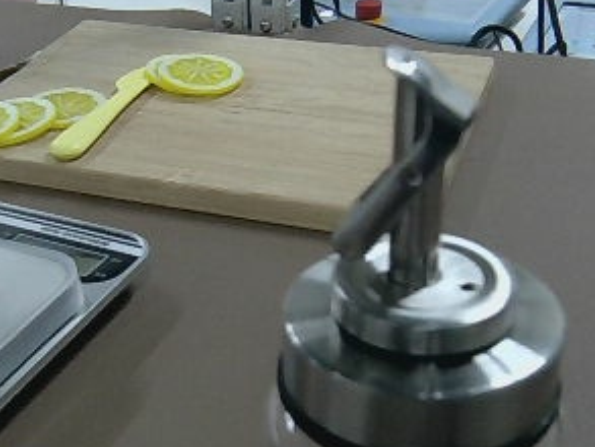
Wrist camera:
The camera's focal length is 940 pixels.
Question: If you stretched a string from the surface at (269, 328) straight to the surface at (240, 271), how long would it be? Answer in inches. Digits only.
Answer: 2.0

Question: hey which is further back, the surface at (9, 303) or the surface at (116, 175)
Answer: surface at (116, 175)

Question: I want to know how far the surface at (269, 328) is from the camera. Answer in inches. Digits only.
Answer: 17.4

